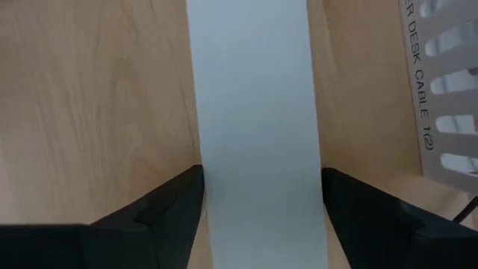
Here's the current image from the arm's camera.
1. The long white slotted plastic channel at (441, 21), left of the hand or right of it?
Pretty sure it's right.
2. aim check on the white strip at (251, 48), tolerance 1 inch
No
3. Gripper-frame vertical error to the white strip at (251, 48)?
Move 0.054 m up.
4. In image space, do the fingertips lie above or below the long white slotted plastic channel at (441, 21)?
The fingertips appear below the long white slotted plastic channel at (441, 21) in the photo.
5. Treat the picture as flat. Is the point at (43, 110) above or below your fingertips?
In the picture, the point at (43, 110) is above the fingertips.
